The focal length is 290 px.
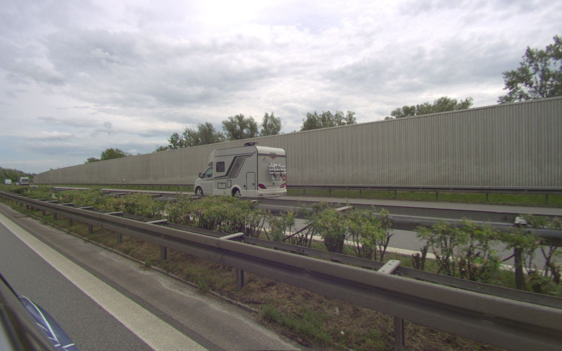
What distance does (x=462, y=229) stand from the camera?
281cm

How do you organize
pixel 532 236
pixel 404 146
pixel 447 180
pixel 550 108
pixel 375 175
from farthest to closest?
pixel 375 175
pixel 404 146
pixel 447 180
pixel 550 108
pixel 532 236

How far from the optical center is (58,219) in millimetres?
10404

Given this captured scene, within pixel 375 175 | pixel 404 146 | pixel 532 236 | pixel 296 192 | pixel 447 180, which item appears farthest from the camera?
pixel 375 175

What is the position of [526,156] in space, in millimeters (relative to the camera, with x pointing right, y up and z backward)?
(11364, 822, -13287)

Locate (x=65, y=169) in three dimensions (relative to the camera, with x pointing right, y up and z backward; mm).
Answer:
(-52347, 1221, -72373)

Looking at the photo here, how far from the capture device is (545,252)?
236 cm

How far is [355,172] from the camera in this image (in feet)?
61.1

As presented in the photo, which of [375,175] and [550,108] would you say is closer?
[550,108]

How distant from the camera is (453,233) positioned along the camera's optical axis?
3476mm

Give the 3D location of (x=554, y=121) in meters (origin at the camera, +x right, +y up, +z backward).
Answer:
(12.04, 2.21, -12.64)

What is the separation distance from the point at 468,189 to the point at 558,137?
4.18 metres

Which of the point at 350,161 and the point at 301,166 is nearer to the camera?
the point at 301,166

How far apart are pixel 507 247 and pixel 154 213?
388 inches

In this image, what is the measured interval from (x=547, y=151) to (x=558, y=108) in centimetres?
180

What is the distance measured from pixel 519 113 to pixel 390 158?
6.10m

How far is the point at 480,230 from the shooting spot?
9.11ft

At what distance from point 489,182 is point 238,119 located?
6256cm

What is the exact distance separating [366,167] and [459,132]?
5209 millimetres

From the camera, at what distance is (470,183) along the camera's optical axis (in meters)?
14.7

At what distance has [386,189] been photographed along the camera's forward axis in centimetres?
1554

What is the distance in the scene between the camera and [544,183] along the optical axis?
12.9 meters

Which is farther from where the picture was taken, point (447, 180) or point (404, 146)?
point (404, 146)
